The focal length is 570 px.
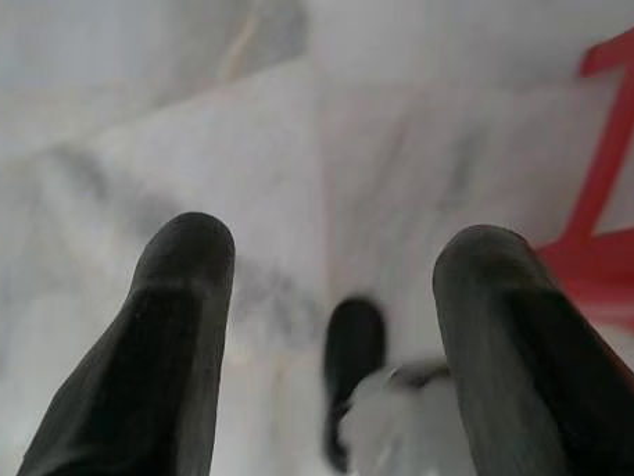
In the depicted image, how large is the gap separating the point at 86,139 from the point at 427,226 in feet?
1.40

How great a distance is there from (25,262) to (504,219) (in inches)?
22.61

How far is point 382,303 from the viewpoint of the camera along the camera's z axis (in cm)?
67.3

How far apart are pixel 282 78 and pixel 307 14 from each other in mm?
87

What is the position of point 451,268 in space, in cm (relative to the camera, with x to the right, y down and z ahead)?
(2.3, 0.5, 10.1)

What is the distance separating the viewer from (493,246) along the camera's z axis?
95 mm

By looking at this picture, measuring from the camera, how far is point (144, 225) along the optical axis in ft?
2.22

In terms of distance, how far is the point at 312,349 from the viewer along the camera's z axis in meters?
0.67

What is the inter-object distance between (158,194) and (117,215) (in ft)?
0.18

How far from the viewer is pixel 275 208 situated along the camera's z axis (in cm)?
67.9

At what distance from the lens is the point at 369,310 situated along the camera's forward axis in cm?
66.5

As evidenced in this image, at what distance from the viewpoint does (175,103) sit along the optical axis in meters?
0.69

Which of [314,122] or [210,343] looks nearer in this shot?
[210,343]

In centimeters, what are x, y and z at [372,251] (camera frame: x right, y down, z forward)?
(6.5, 1.7, 67.8)

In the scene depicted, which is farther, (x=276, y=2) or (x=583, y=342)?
(x=276, y=2)

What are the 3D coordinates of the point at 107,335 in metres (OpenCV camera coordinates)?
(-0.026, 0.012, 0.070)

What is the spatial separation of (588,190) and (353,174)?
25.4cm

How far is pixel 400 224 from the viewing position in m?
0.68

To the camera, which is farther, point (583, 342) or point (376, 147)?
point (376, 147)

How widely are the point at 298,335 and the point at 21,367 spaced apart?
0.33 metres

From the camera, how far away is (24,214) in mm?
676
